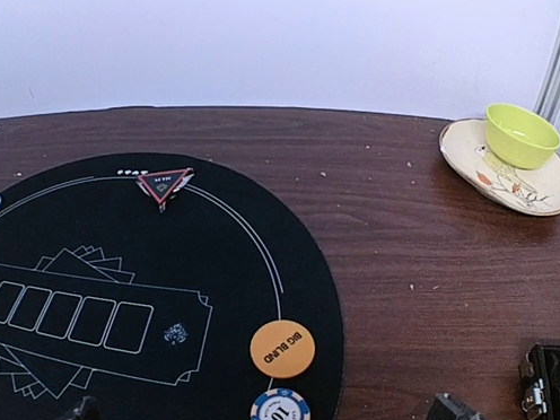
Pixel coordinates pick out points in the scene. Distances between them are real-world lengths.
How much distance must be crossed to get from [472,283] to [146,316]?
11.56 inches

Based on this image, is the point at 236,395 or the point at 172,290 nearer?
the point at 236,395

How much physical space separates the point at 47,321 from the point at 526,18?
0.699 meters

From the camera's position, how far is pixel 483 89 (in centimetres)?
52.0

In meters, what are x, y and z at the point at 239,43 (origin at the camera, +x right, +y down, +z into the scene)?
(-0.055, -0.237, 0.509)

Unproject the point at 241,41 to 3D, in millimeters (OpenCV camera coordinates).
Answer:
(-53, -239, 506)

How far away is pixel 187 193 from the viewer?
0.410 metres

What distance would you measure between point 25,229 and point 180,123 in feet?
0.855

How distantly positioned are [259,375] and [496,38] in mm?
540

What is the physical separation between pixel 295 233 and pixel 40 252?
0.265 m

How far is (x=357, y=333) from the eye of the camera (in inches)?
11.42

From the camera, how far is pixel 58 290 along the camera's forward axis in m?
0.309

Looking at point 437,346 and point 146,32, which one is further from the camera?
point 146,32

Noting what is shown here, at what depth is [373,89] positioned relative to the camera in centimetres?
54.1

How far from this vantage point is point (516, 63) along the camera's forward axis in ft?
1.588

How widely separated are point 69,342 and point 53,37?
0.487 metres

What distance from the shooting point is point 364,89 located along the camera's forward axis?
54.2 centimetres

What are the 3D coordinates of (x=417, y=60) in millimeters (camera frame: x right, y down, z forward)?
(200, -217, 505)

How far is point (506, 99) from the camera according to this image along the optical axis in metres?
0.524

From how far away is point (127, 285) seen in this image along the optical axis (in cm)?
31.9

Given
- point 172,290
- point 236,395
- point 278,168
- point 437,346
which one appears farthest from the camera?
point 278,168

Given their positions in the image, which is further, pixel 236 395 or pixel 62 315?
pixel 62 315

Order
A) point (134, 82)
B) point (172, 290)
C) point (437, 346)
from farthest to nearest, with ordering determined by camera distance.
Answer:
point (134, 82)
point (172, 290)
point (437, 346)
